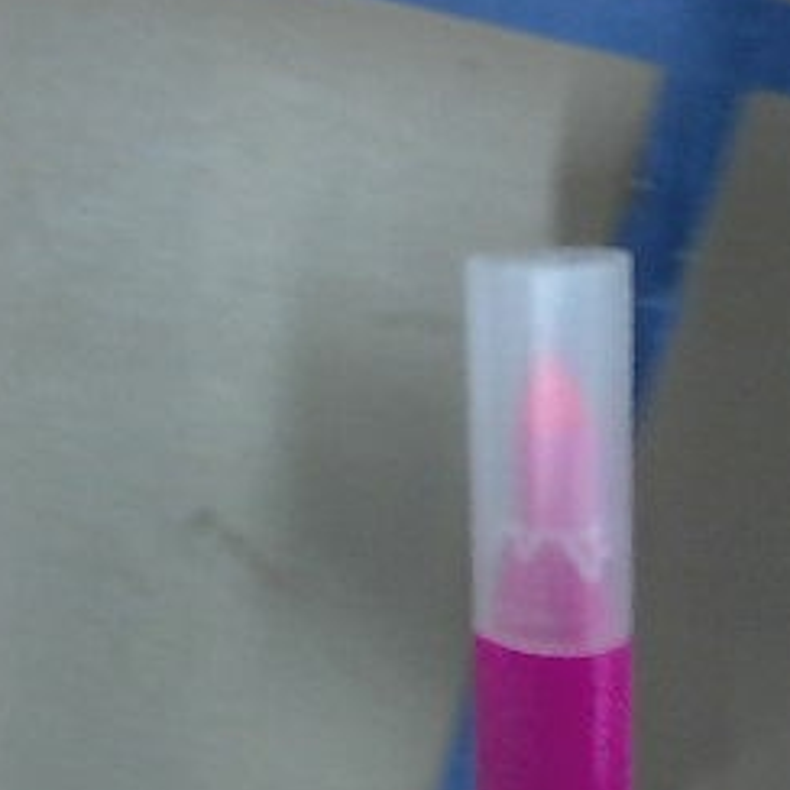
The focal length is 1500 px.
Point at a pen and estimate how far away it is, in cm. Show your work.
Position in the image: (548, 312)
Edge pixels: (477, 700), (629, 700)
Span in pixels = 629 - 477 = 152 px
True span ≈ 1.4 cm
Depth = focal length · true span / span in pixels = 1500 · 1.4 / 152 = 13.8 cm
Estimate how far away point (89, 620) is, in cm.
19.1
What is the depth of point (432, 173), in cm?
17.5
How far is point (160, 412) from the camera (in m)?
0.18
